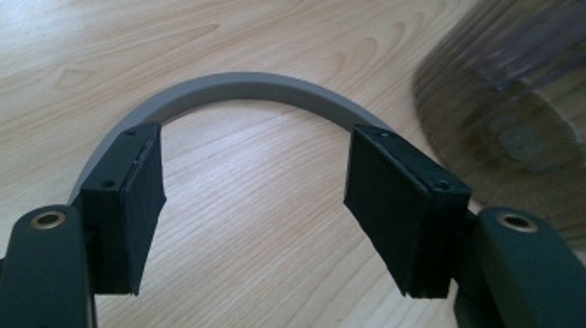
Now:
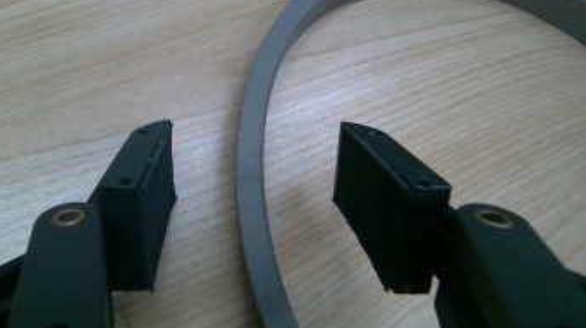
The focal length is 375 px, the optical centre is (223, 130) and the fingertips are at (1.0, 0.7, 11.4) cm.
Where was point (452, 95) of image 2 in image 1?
[245, 188]
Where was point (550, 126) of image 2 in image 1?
[319, 198]
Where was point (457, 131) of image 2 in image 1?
[249, 217]
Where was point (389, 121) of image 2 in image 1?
[193, 220]
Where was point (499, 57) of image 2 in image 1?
[282, 150]
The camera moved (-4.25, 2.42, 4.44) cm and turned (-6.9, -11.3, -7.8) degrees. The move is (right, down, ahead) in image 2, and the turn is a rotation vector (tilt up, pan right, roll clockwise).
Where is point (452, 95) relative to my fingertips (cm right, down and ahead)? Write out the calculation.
Same point in image 1: (245, 188)
Lens distortion: small
With the camera's turn undone = (245, 188) rotated by (6.9, 11.3, 7.8) degrees = (315, 151)
Shift in x = 315 - 452 = -137 px
Pixels from centre = 315 - 223 = 92 px
Depth = (focal length · move right - pixels from centre · move ahead) / shift = (375 · (-4.25) - 92 · 4.44) / (-137) = (-1593.75 - 408.48) / (-137) = -2002.23 / (-137) = 14.6 cm
Right of the camera = (x - centre x) · depth / focal length = (452 - 223) · 14.6 / 375 = 8.9 cm
Down from the camera = (y - centre y) · depth / focal length = (95 - 130) · 14.6 / 375 = -1.4 cm
Offset = (right, down, depth) - fingertips = (8.9, -1.4, 14.6) - (1.0, 0.7, 11.4) = (7.9, -2.1, 3.2) cm
Would the fingertips close on that exact spot? no
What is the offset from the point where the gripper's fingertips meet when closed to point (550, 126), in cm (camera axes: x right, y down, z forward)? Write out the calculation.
Same point in image 1: (319, 198)
Lens distortion: small
With the camera's turn undone = (319, 198) rotated by (6.9, 11.3, 7.8) degrees = (393, 174)
Shift in x = 393 - 550 = -157 px
Pixels from centre = 393 - 223 = 170 px
Depth = (focal length · move right - pixels from centre · move ahead) / shift = (375 · (-4.25) - 170 · 4.44) / (-157) = (-1593.75 - 754.8) / (-157) = -2348.55 / (-157) = 15.0 cm
Right of the camera ≈ 13.3 cm
Down from the camera ≈ -0.2 cm
Offset = (right, down, depth) - fingertips = (13.3, -0.2, 15.0) - (1.0, 0.7, 11.4) = (12.3, -0.9, 3.6) cm
Would the fingertips close on that exact spot? no
